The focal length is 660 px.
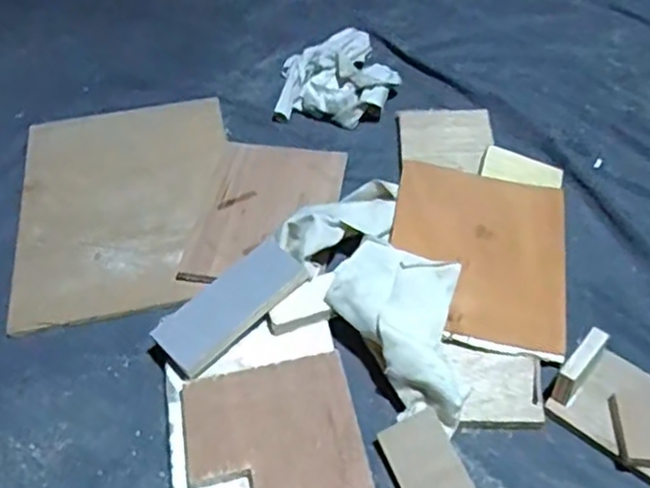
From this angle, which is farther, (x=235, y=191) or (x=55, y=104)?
(x=55, y=104)

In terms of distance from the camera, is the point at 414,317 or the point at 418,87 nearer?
the point at 414,317

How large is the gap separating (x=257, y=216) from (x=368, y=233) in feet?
0.432

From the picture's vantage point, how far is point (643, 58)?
900 millimetres

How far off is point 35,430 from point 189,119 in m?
0.422

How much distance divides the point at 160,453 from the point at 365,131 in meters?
0.458

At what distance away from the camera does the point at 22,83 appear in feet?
3.005

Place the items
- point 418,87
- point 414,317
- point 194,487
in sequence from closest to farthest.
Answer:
point 194,487, point 414,317, point 418,87

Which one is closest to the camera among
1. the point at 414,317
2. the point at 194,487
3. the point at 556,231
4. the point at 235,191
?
the point at 194,487

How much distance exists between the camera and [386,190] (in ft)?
2.334

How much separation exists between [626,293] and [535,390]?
15.7cm

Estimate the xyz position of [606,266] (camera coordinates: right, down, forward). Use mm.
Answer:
(288, 23, 678)

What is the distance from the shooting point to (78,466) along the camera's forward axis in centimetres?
57.1

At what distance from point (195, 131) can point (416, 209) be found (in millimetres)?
310

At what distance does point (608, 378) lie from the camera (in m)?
0.583

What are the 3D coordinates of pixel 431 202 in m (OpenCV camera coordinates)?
(0.110, -0.043, 0.687)

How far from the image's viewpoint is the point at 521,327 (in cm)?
61.7

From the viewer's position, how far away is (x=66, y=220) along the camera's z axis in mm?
736

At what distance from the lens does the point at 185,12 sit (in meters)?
1.051

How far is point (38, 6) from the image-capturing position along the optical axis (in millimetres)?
1078

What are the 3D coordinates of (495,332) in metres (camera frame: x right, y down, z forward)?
(0.158, 0.081, 0.614)

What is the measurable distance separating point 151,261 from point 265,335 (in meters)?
0.168
